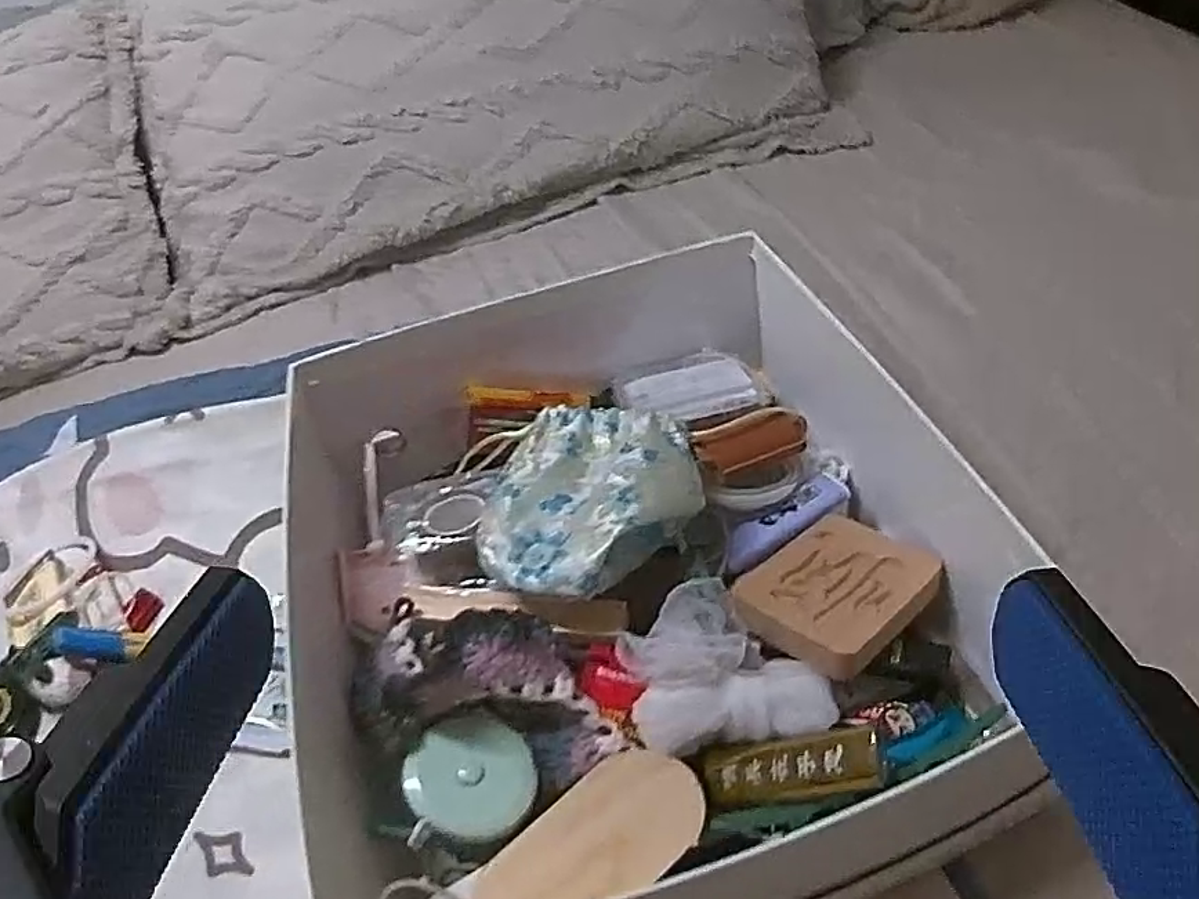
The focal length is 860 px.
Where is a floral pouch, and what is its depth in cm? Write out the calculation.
Position in the image: (589, 492)
Opposite edges: (484, 491), (700, 511)
Size in the image = √((700 - 484)² + (511 - 491)²) = 217 px
Real size ≈ 9.2 cm
Distance = focal length · real size / size in the image = 860 · 9.2 / 217 = 36.5 cm
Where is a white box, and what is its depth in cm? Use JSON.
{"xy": [521, 347], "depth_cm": 45.7}
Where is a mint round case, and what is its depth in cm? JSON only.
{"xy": [464, 776], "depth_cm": 27.2}
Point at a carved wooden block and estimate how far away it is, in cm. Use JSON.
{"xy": [839, 582], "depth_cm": 33.3}
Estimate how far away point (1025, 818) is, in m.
0.287
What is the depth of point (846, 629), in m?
0.308
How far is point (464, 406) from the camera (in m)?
0.462
